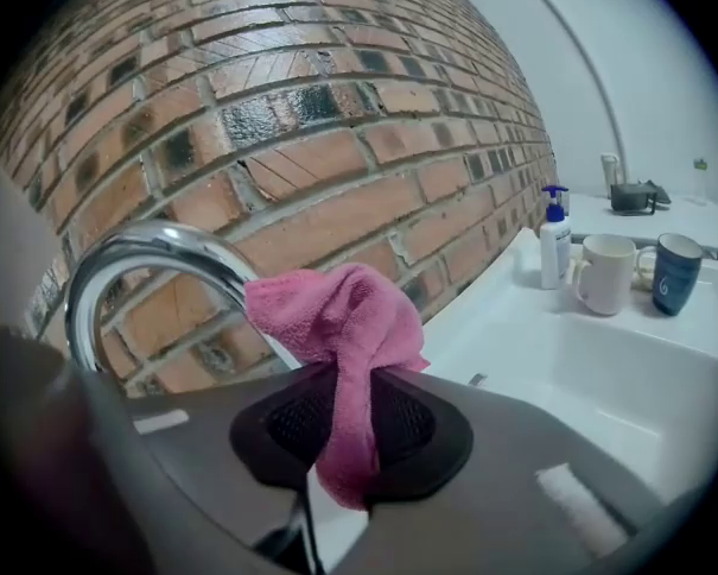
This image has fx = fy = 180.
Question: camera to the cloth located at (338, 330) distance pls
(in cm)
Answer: 9.8

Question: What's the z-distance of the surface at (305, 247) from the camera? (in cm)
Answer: 15.8

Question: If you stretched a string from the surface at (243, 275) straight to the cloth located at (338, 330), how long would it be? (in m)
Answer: 0.057

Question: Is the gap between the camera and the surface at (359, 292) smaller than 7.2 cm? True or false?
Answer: False

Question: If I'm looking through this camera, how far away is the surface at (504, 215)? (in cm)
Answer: 29.6

